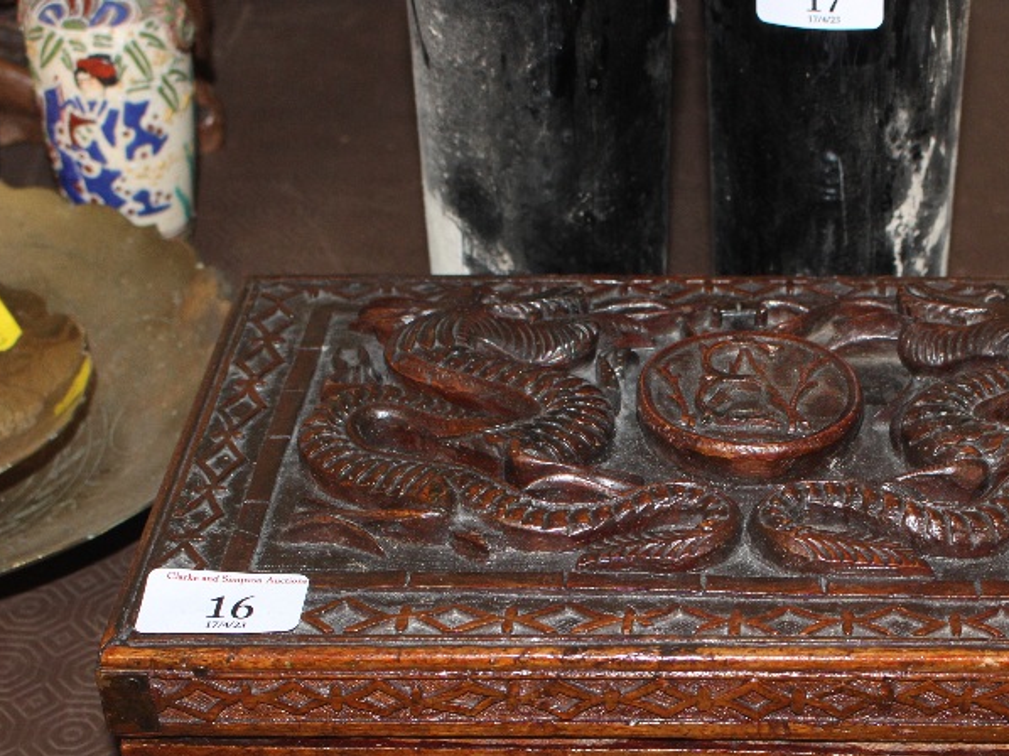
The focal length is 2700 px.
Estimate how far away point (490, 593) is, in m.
0.636
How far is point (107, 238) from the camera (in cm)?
81.3
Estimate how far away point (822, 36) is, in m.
0.753
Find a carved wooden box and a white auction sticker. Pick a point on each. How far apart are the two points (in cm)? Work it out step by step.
Carved wooden box: at (748, 593), depth ~ 63.7 cm
White auction sticker: at (221, 601), depth ~ 63.1 cm
Difference across the image ~ 12.3 cm
Depth difference = 63.7 - 63.1 = 0.6 cm
Total distance = sqrt(difference across the image**2 + depth difference**2) = sqrt(12.3**2 + 0.6**2) = 12.3 cm
